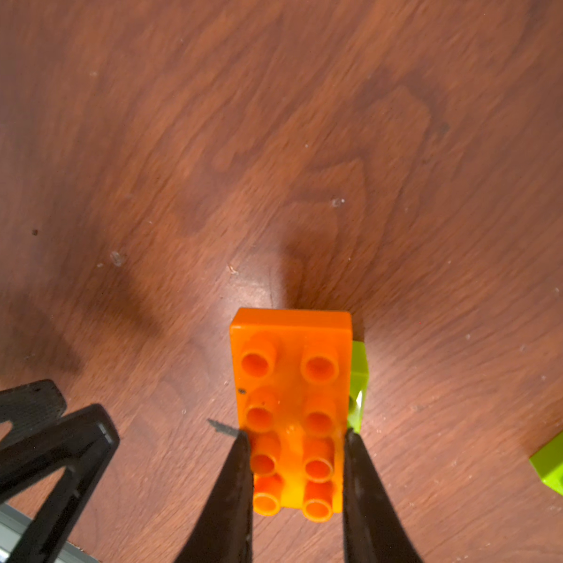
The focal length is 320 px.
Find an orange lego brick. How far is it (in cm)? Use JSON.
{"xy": [289, 346], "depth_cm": 8.3}
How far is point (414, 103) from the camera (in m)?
0.091
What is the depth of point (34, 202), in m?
0.113
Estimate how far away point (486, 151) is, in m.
0.093
